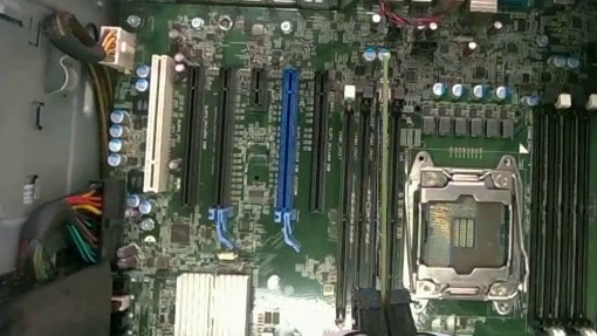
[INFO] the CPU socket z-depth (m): 0.293
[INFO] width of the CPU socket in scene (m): 0.075
